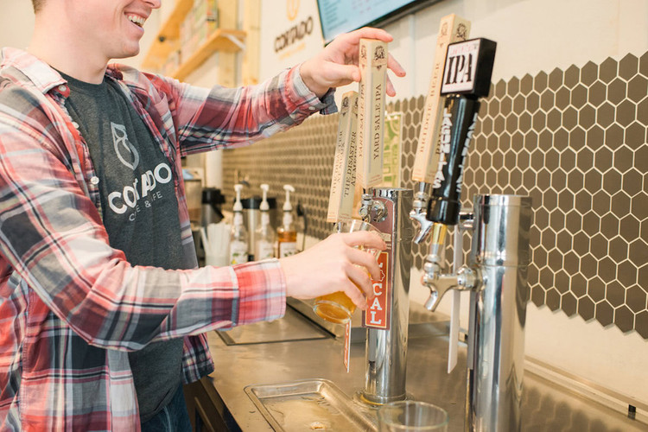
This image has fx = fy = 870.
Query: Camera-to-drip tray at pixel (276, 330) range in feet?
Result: 7.0 ft
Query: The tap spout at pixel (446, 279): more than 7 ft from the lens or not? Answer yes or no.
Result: no
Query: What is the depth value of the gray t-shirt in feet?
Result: 5.2 ft
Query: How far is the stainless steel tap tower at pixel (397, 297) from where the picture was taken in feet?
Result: 5.0 ft
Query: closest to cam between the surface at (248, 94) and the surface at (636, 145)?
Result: the surface at (636, 145)
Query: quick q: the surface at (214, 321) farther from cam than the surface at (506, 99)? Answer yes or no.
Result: no
